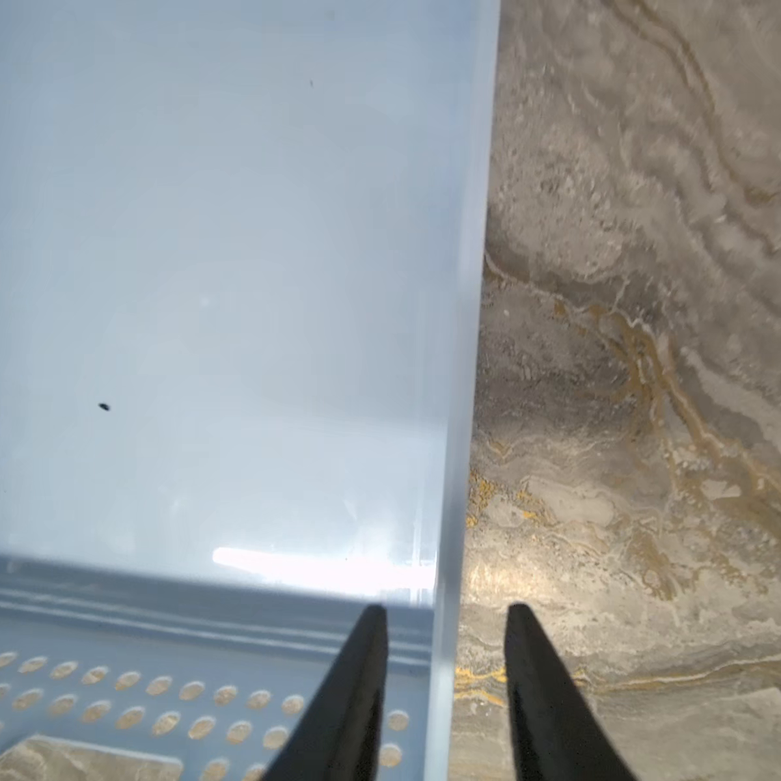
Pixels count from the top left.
How far do the fingertips need to slide left or right to match up with the basket at (172, 199)? Tell me briefly.
Roughly 125 millimeters left for the basket at (172, 199).

if the hand moves 90 millimeters straight ahead, does it still fall short of the basket at (172, 199)
Return a boolean.
true

To aim at the basket at (172, 199), must I shift up or down in what my camera sees? Tell me briefly.
It has to go up to point at the basket at (172, 199).

